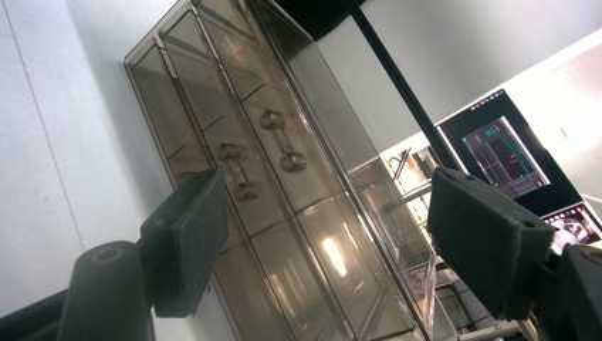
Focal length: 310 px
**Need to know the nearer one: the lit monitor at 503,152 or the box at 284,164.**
box

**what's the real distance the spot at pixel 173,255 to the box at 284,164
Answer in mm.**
102

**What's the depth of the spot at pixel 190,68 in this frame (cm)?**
19.1

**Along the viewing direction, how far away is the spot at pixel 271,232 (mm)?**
170

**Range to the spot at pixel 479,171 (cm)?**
163.5

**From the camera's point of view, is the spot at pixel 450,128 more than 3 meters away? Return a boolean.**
false

